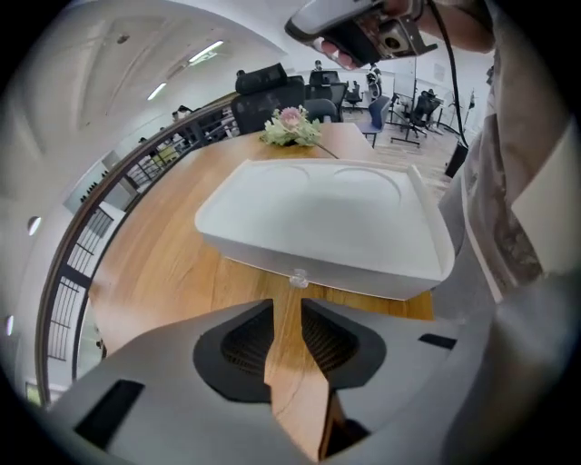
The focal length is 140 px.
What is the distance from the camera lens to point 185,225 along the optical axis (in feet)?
0.877

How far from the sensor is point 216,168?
0.419m

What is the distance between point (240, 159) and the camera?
1.374 ft

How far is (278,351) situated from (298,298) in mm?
64

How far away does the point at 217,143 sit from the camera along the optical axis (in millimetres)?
667

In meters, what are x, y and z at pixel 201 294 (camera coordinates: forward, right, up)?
(0.168, -0.129, -0.092)

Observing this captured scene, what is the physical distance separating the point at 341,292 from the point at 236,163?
1.514ft

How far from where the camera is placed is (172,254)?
22.3cm

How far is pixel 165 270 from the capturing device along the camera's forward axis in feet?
0.666

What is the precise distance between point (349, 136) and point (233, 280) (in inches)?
20.50

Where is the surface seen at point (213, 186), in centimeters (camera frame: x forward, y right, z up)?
(34.2, -21.5, 12.5)

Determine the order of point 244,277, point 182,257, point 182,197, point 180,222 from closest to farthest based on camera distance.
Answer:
point 244,277, point 182,257, point 180,222, point 182,197

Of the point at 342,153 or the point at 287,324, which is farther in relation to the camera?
the point at 342,153

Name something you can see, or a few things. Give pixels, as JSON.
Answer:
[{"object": "small clear knob", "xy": [298, 278]}]

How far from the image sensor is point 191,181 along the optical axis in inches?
16.25

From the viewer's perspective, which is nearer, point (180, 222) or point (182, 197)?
point (180, 222)

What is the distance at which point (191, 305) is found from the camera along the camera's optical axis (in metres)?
0.160

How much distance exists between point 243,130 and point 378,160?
0.913 metres
